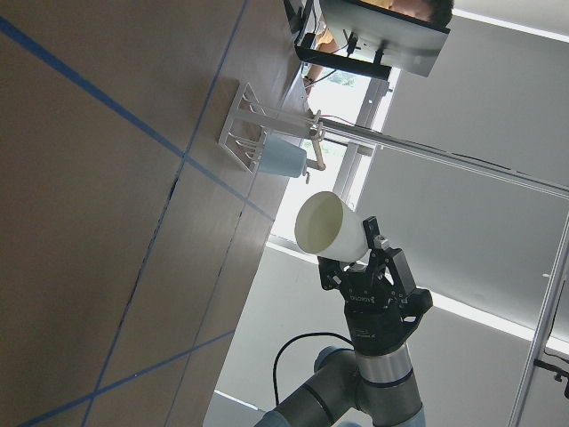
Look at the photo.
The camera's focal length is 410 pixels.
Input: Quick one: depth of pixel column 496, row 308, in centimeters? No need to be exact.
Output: Estimated at 240 cm.
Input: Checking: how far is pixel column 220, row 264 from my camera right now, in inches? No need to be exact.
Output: Approximately 41 in.
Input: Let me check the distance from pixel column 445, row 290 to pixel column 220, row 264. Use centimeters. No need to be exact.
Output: 183 cm or so.
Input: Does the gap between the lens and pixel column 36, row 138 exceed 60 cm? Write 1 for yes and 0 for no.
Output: 0
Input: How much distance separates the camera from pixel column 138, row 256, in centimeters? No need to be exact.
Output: 64 cm or so.
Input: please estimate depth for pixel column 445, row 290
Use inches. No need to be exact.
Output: 97 in or so.
